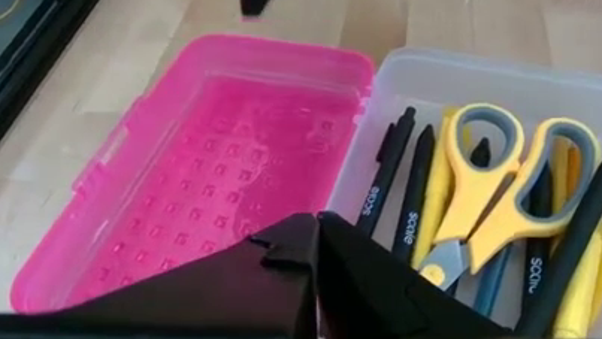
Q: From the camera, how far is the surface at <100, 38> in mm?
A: Around 410 mm.
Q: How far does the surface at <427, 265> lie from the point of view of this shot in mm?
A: Around 232 mm.
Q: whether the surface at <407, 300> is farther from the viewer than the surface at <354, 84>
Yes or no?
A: No.
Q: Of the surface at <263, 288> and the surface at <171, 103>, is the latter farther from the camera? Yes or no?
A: Yes.
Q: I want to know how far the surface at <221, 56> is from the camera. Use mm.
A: Around 345 mm.
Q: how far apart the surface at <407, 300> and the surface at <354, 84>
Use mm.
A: Around 262 mm.
